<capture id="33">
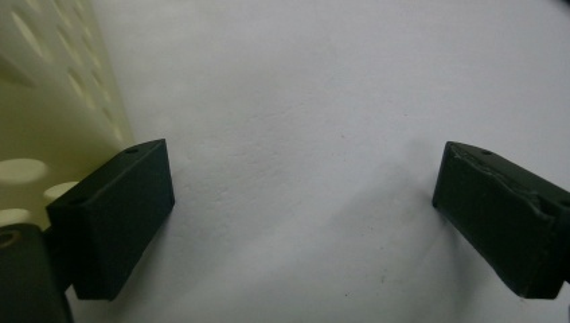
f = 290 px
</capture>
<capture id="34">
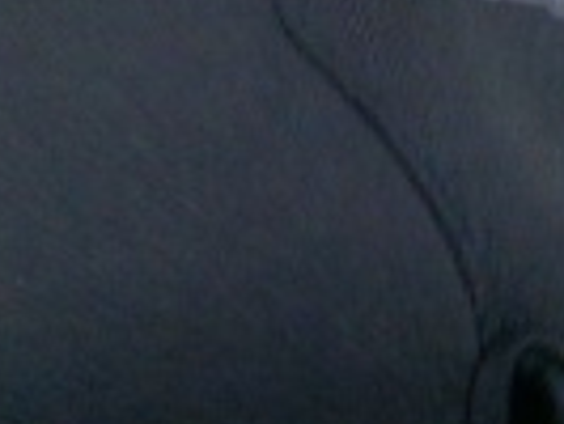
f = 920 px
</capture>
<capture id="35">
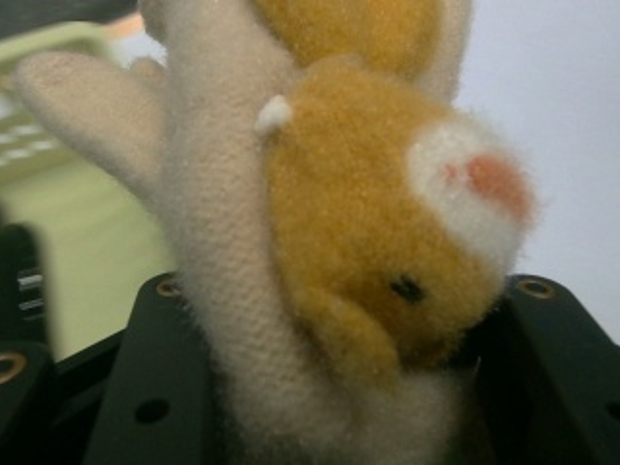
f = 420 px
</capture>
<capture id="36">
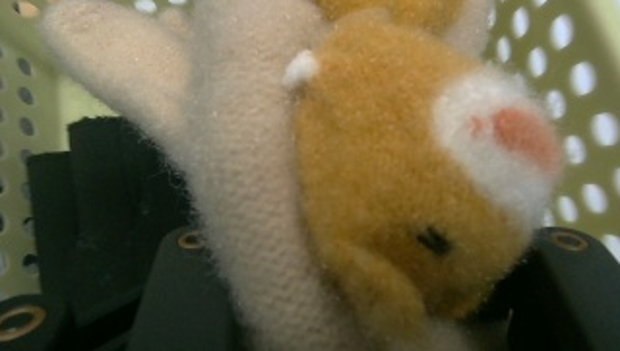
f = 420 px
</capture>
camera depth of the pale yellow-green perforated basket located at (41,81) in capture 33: 4.9 centimetres
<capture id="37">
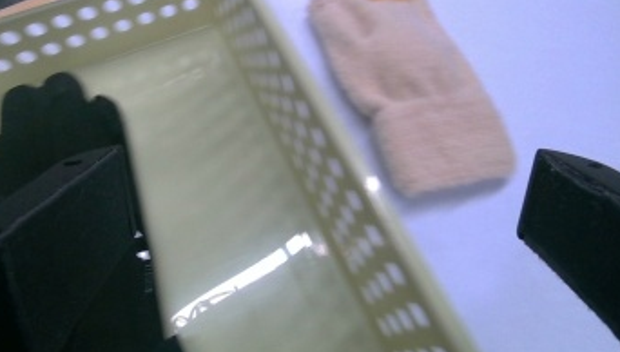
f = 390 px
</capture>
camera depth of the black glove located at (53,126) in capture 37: 20.2 centimetres
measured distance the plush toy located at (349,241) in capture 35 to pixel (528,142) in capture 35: 26.5 centimetres
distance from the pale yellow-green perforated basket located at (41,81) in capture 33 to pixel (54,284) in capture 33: 3.4 centimetres
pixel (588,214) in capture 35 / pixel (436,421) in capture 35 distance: 24.7 centimetres
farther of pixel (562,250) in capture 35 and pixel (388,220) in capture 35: pixel (562,250) in capture 35
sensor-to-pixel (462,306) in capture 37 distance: 20.0 centimetres
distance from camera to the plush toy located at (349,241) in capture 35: 6.2 centimetres
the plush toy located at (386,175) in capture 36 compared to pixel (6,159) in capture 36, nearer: the plush toy located at (386,175) in capture 36
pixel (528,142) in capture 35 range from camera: 27.9 centimetres
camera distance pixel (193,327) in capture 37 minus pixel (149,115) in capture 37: -5.0 centimetres
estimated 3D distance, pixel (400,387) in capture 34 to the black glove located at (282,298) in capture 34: 1.4 centimetres
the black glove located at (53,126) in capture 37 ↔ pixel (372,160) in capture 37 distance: 17.5 centimetres
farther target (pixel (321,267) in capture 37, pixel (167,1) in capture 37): pixel (167,1) in capture 37
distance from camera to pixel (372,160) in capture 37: 23.3 centimetres
